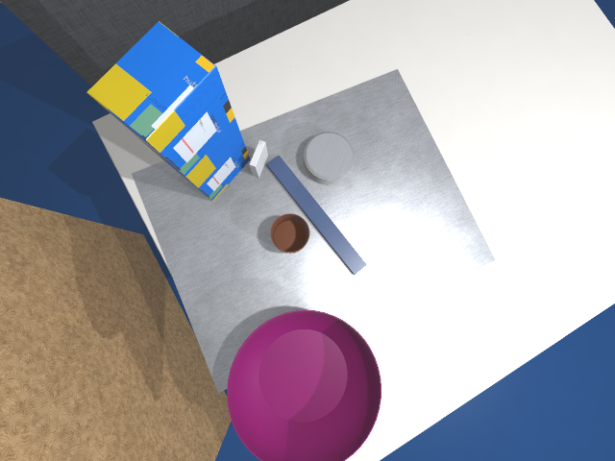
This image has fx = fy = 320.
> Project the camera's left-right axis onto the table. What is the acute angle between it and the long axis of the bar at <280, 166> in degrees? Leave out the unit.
52
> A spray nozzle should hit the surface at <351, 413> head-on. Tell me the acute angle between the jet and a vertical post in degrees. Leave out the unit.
51
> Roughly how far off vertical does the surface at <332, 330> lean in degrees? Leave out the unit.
42
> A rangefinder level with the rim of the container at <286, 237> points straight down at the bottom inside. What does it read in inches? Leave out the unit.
2
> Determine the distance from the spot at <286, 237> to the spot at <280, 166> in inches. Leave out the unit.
5
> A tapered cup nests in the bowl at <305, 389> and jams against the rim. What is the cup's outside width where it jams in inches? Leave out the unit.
8
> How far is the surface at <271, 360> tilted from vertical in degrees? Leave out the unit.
90
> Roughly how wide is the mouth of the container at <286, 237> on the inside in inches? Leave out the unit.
2
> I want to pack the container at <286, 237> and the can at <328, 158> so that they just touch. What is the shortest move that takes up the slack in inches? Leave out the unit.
3
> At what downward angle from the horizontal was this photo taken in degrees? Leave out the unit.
82
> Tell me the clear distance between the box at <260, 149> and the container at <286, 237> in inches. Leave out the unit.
3
